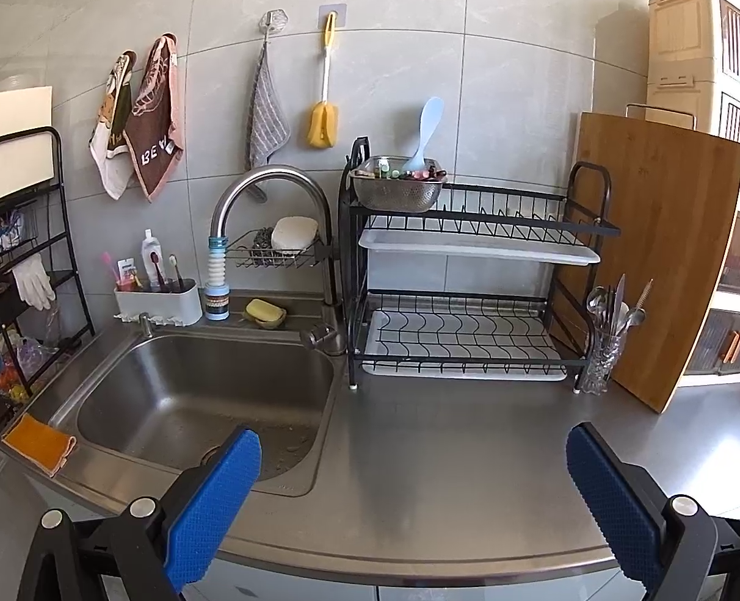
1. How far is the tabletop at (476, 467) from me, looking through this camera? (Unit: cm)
About 46.3 centimetres.
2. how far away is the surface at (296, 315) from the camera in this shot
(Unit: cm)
About 85.4 centimetres.
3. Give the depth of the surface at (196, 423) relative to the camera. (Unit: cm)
About 83.3 centimetres.
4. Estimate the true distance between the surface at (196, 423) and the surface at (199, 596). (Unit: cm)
About 42.6 centimetres.
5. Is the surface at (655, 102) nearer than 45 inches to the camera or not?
Yes.
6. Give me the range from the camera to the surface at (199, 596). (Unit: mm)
About 549 millimetres.
